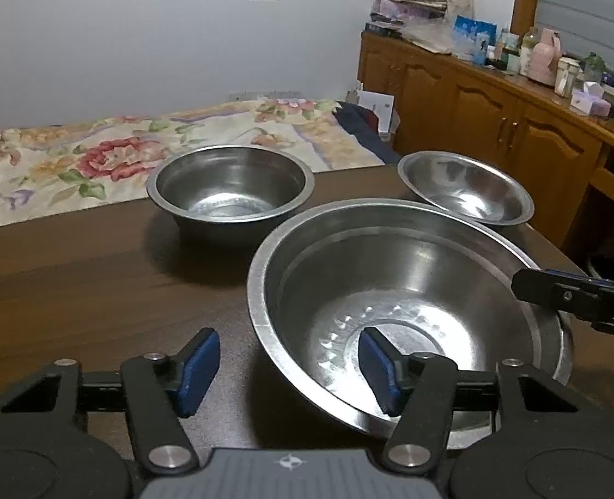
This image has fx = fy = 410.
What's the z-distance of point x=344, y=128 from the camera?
Roughly 127 centimeters from the viewpoint.
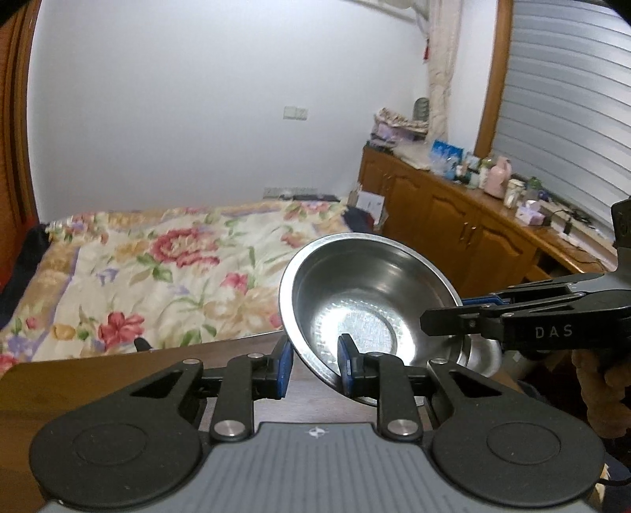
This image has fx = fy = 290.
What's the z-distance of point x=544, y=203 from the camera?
Roughly 120 centimeters from the viewpoint.
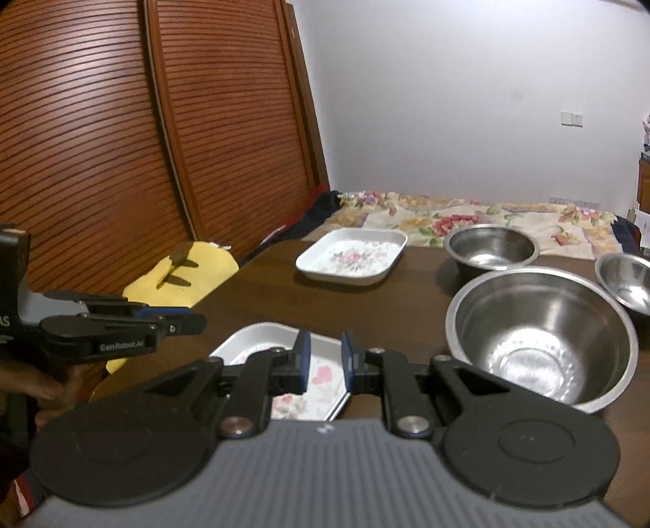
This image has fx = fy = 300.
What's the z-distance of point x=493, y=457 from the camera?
Roughly 4 centimeters from the viewpoint.
